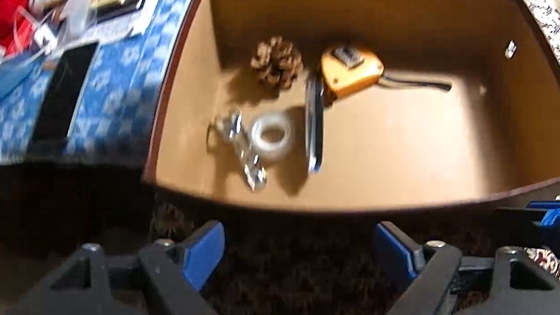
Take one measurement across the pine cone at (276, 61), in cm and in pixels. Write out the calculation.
True span ≈ 4.9 cm
Endpoints: (261, 82), (292, 42)
Span in the image = √((292 - 261)² + (82 - 42)²) = 51 px
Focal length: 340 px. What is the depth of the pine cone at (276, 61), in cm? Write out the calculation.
Distance from the camera = focal length · true span / span in the image = 340 · 4.9 / 51 = 32.7 cm
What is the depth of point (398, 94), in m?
0.34
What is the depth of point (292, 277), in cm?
26.1
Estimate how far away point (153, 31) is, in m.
0.41
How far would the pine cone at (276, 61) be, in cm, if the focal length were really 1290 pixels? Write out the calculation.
Distance from the camera = focal length · true span / span in the image = 1290 · 4.9 / 51 = 123.9 cm
